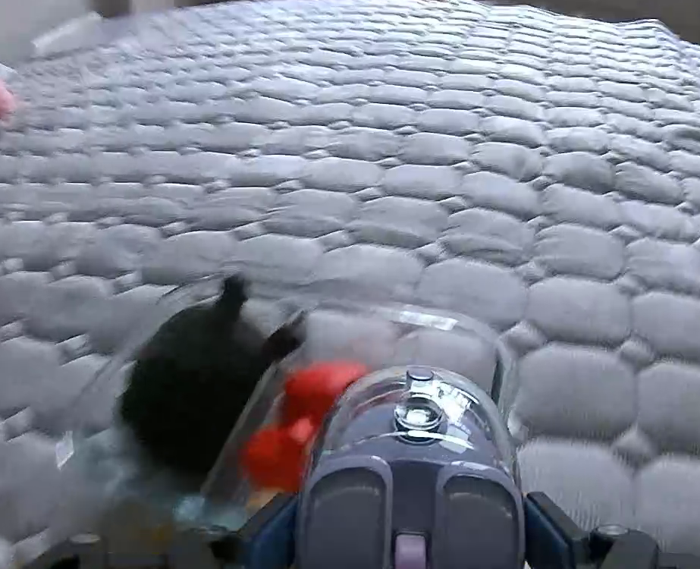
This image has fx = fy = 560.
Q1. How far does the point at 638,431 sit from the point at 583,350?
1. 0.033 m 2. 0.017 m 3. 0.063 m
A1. 3.

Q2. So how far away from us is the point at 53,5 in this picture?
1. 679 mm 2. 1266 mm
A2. 2.

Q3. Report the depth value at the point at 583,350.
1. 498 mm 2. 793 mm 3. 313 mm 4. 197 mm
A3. 3.

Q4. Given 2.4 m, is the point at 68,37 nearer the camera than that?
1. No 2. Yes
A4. 2.

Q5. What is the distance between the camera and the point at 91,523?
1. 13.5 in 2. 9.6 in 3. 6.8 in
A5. 2.

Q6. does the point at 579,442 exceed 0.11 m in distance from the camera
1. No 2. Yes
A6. 2.

